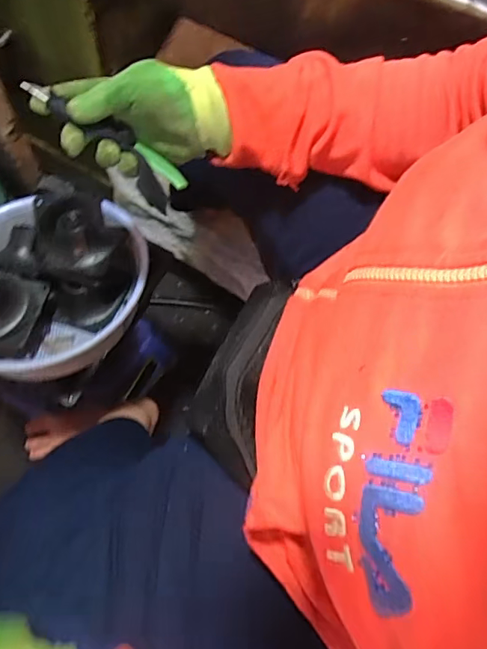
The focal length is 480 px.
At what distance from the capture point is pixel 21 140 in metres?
0.672

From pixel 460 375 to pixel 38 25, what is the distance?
0.900 metres

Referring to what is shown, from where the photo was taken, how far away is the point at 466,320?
0.187 metres

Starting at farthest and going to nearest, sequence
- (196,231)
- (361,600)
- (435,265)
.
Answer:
1. (196,231)
2. (435,265)
3. (361,600)

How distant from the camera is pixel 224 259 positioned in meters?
0.964

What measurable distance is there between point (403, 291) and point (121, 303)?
0.465 metres

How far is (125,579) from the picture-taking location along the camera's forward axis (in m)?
0.382

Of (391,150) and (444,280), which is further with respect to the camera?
(391,150)

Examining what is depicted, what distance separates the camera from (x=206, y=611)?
377 millimetres

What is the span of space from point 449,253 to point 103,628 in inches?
13.38

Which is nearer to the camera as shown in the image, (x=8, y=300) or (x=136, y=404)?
(x=8, y=300)

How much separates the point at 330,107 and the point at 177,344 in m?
0.852

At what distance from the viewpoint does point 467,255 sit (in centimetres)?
20.5

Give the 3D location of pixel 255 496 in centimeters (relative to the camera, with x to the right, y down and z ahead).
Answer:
(0.6, 10.7, 32.9)

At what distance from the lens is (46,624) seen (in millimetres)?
361

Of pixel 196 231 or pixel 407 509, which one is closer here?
pixel 407 509

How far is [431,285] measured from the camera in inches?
8.31

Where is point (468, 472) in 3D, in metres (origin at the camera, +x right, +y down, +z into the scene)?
(0.070, 0.045, 0.169)

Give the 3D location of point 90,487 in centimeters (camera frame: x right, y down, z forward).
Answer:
(-13.7, 14.2, 44.0)

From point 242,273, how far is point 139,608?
2.237ft

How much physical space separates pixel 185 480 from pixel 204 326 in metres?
0.758

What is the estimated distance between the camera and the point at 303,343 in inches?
13.41

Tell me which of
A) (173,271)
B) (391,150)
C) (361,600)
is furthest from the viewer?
(173,271)
